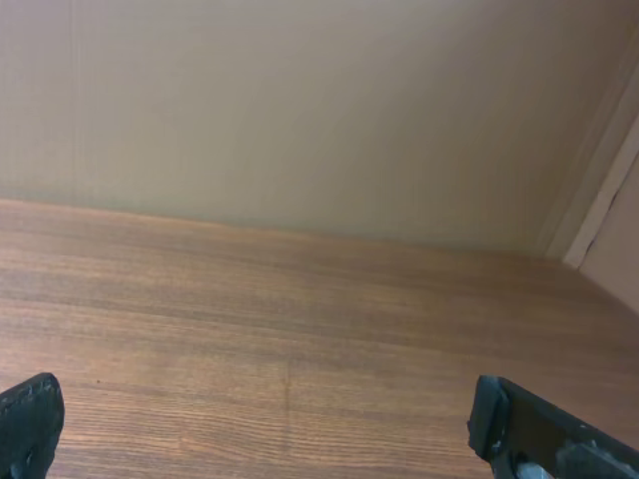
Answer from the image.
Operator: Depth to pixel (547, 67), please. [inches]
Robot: 23.9
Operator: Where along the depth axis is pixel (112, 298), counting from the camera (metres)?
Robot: 0.407
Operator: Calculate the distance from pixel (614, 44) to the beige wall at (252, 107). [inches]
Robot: 19.0
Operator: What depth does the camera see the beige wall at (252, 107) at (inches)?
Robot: 22.4
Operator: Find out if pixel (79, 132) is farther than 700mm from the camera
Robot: No
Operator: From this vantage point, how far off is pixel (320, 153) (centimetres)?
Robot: 60.9
